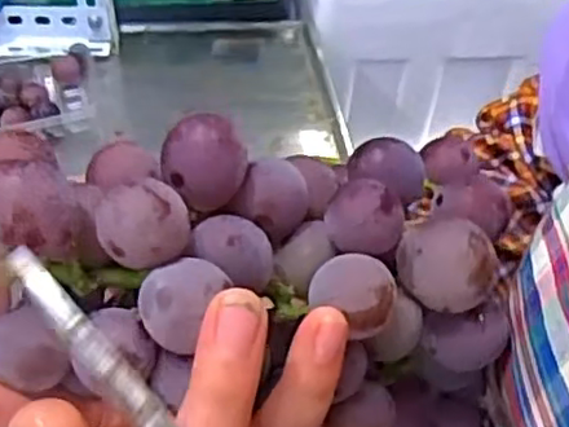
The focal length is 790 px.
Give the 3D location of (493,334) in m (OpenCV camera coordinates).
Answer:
(0.065, 0.038, 0.241)

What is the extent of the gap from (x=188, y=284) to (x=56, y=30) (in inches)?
24.90

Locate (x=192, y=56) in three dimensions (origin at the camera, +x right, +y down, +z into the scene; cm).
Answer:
(-9.1, -15.2, 81.2)

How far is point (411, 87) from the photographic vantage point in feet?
2.889

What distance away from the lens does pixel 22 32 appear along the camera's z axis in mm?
765

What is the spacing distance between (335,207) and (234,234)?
0.029 m

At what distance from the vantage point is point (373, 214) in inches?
8.54

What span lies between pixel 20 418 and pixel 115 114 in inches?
22.31

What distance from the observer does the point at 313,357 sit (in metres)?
0.204

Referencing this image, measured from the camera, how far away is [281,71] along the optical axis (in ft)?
2.575

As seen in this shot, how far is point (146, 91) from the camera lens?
29.36 inches

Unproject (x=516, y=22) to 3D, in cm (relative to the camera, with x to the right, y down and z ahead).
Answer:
(23.4, -18.8, 82.9)

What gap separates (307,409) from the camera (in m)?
0.209

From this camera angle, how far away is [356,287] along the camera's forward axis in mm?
212

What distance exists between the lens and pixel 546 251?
0.235m
